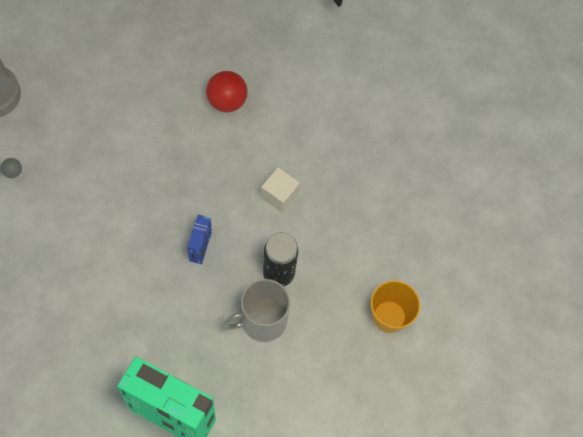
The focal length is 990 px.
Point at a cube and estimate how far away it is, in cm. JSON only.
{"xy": [280, 189], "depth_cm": 189.5}
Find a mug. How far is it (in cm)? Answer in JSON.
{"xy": [262, 309], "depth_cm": 185.6}
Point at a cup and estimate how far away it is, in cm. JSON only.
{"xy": [394, 306], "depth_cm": 187.1}
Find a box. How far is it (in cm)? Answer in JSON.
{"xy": [167, 401], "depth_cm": 159.0}
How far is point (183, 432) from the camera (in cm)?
168.5
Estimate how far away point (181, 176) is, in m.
1.96
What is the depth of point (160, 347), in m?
1.82
